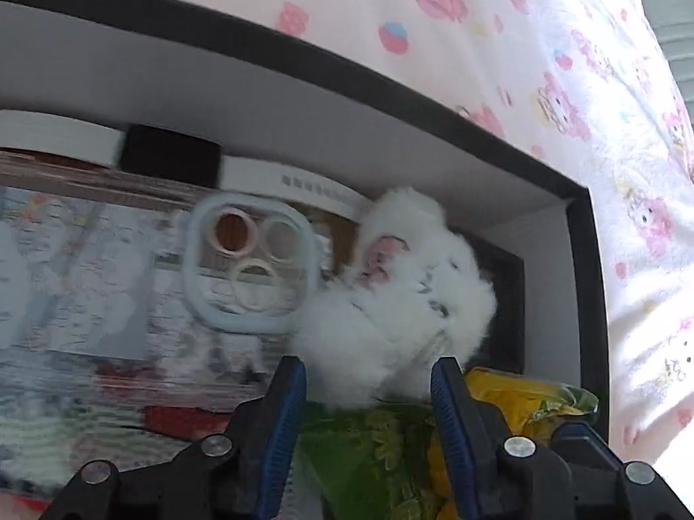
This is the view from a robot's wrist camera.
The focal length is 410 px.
The white-strapped watch would fall on which page of a book spread, left or right, if the image is printed mirrored?
A) right
B) left
Answer: A
Coming at the fluffy white plush from the side opposite the white-strapped watch: is that the left or right in the camera image?
A) left
B) right
Answer: B
Going from the bottom of the image toward the top, which do you get to later: the fluffy white plush or the white-strapped watch?
A) the white-strapped watch
B) the fluffy white plush
Answer: A
